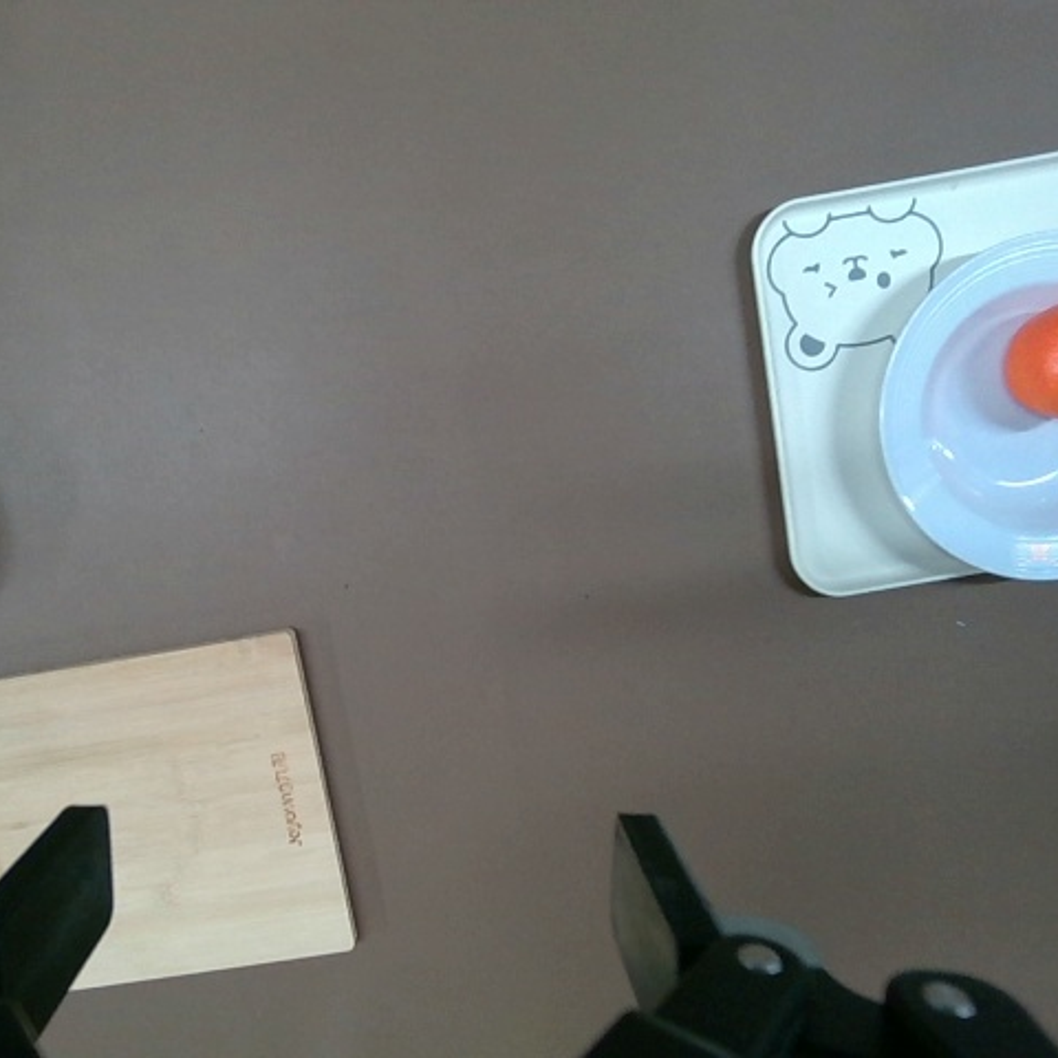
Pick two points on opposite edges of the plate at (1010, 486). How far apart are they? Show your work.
Physical span ≈ 21.8 cm
Opposite edges: (997, 245), (997, 574)
Span in the image = 574 − 245 = 329 px
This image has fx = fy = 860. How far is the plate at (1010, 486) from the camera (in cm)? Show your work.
Depth = focal length × physical span / span in the image = 860 × 21.8 / 329 = 57.0 cm
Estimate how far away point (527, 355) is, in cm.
58.0
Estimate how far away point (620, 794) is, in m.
0.61
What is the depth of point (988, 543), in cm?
58.0
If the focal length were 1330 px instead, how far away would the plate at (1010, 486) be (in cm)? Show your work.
Depth = focal length × physical span / span in the image = 1330 × 21.8 / 329 = 88.1 cm
